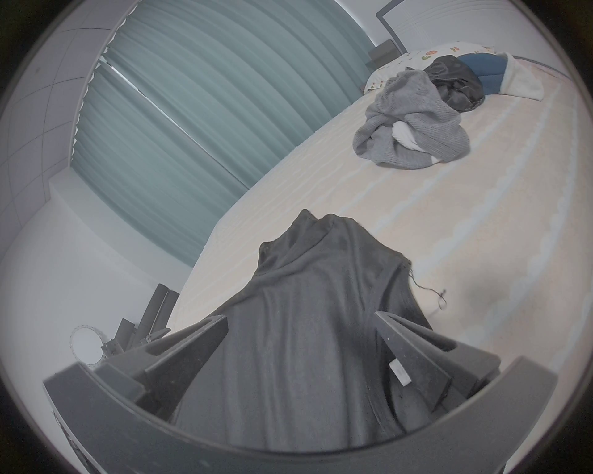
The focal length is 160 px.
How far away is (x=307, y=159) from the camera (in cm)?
59.0

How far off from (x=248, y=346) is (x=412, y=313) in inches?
8.54

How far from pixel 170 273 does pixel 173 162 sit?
1504 mm

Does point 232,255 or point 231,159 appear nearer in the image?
point 232,255

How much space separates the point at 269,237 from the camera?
0.37m

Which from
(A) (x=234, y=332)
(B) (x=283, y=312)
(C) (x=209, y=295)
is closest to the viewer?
(B) (x=283, y=312)

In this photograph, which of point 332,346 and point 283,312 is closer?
point 332,346

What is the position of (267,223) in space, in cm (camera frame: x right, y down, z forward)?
(-8.2, -3.8, 44.1)

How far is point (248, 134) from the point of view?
1157 mm

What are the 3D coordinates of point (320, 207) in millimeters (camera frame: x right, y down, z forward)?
(47, -58, 305)

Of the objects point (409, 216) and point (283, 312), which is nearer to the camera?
point (409, 216)

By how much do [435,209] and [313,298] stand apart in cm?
17.7

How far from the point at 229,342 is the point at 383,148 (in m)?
0.43

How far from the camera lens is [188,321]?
430mm

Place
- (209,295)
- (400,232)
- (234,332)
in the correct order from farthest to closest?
(209,295)
(234,332)
(400,232)

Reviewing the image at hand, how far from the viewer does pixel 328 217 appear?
0.791 ft

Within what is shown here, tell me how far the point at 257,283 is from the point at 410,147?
33.3cm

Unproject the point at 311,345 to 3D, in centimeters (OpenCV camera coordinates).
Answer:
(1.6, 11.5, 15.0)

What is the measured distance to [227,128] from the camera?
1.11 meters

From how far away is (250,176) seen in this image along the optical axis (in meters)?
1.40

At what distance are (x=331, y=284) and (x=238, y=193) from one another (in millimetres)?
1535

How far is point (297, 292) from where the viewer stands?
209 millimetres

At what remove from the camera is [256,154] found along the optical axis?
4.174 ft
